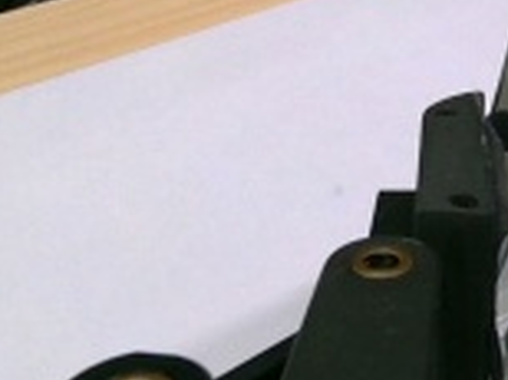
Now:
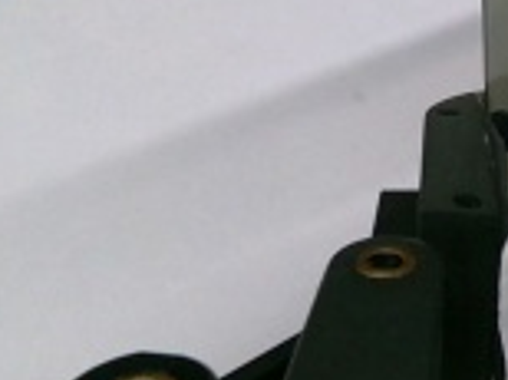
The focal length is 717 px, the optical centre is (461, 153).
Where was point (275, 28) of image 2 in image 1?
[265, 128]
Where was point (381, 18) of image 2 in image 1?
[355, 118]
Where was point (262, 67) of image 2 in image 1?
[254, 163]
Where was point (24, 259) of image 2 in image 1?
[55, 333]
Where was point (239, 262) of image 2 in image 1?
[237, 333]
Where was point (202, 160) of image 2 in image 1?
[205, 245]
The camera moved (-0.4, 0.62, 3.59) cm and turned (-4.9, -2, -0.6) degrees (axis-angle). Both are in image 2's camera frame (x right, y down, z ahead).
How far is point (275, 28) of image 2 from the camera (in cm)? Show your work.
Same point in image 1: (265, 128)
Lens distortion: small
With the camera's turn undone = (265, 128) rotated by (4.9, 2, 0.6) degrees = (291, 65)
Disparity in y = 65 - 28 = 37 px
Pixels from centre = 65 - 153 = -88 px
Depth = (focal length * move down - pixels from centre * move ahead) / disparity = (717 * 0.62 - (-88) * 3.59) / 37 = (444.54 - (-315.92)) / 37 = 760.46 / 37 = 20.6 cm
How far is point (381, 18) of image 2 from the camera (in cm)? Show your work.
Same point in image 1: (355, 118)
Lens distortion: small
With the camera's turn undone = (355, 118) rotated by (4.9, 2, 0.6) degrees = (380, 55)
Disparity in y = 55 - 18 = 37 px
Pixels from centre = 55 - 153 = -98 px
Depth = (focal length * move down - pixels from centre * move ahead) / disparity = (717 * 0.62 - (-98) * 3.59) / 37 = (444.54 - (-351.82)) / 37 = 796.36 / 37 = 21.5 cm
